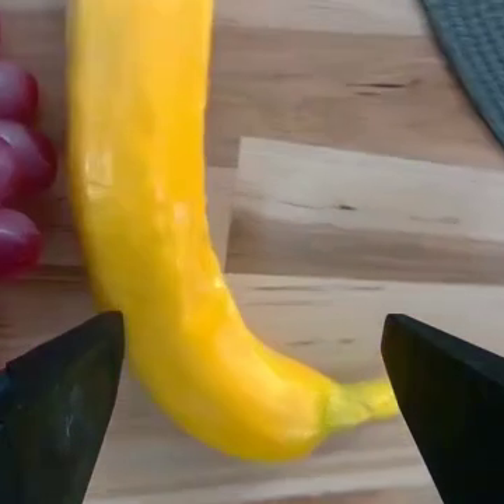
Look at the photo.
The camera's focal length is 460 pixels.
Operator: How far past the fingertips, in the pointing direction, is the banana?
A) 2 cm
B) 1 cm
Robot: B) 1 cm
